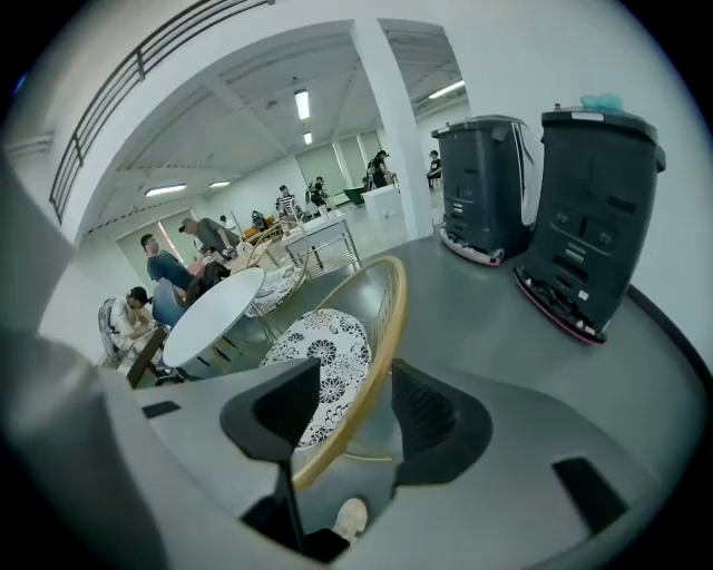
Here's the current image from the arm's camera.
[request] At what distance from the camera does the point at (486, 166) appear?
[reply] 0.839 meters.
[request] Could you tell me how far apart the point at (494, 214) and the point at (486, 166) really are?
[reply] 0.351 meters.
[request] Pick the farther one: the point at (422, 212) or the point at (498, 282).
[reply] The point at (422, 212).
